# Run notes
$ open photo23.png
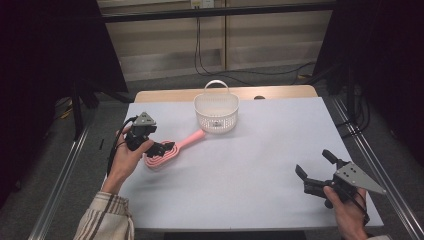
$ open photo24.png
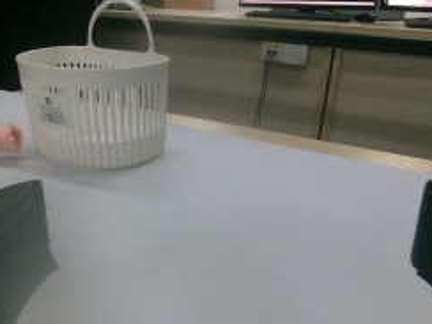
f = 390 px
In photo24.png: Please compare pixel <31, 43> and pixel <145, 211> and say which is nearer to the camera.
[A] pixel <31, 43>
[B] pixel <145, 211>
[B]

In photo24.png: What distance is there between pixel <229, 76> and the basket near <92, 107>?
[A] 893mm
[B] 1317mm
[B]

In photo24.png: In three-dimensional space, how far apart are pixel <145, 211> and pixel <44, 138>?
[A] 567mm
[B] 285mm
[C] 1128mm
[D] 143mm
[D]

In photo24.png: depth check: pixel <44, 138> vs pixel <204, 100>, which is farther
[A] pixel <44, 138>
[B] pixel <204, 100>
[B]

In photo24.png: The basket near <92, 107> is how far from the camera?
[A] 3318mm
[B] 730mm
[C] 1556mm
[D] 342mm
[D]

